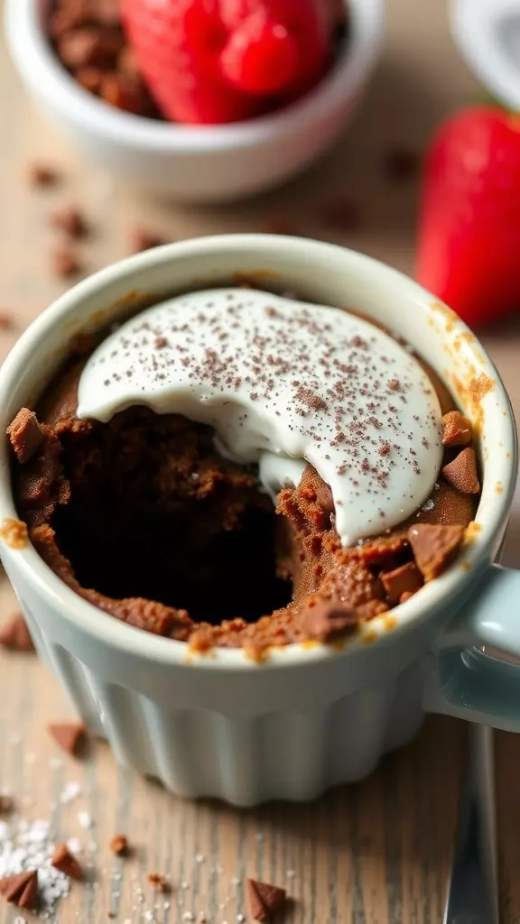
[INFO] the whipped cream topping at column 283, row 396 length: 6.1 centimetres.
[INFO] depth reading for the whipped cream topping at column 283, row 396: 29.4 centimetres.
